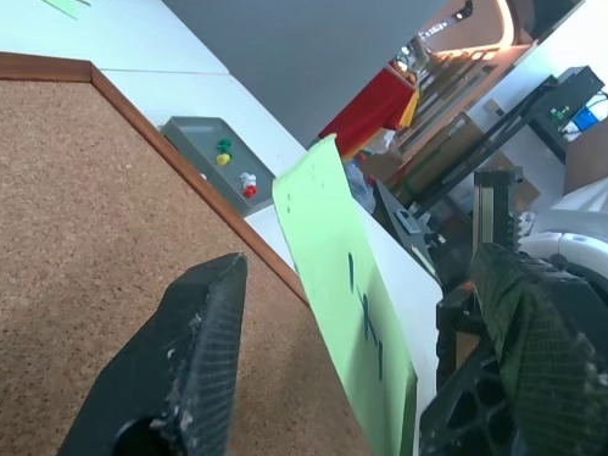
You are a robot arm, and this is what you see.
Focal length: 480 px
Depth check: which is nearer the camera, the spot at <66, 265> or the spot at <162, 227>?
Answer:
spot at <66, 265>
Depth check: which is nearer the camera, the spot at <98, 126> or the spot at <62, 424>?
Answer:
spot at <62, 424>
Depth check: which is nearer the camera, the spot at <48, 259> or the spot at <221, 299>?
Answer:
spot at <221, 299>
